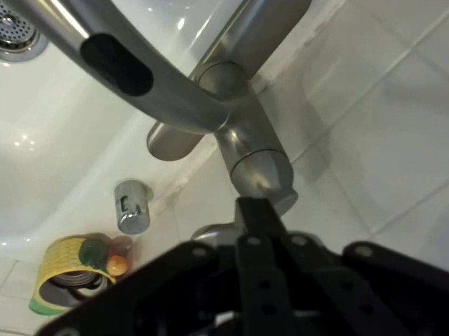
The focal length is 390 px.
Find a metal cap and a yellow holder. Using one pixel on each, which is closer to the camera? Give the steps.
Metal cap: pixel (132, 205), depth ≈ 50.5 cm
Yellow holder: pixel (71, 275), depth ≈ 60.2 cm
Comparison: 50.5 < 60.2
Closer to the camera: metal cap
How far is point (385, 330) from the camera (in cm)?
8.0
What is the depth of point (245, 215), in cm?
14.9
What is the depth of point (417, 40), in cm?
31.5
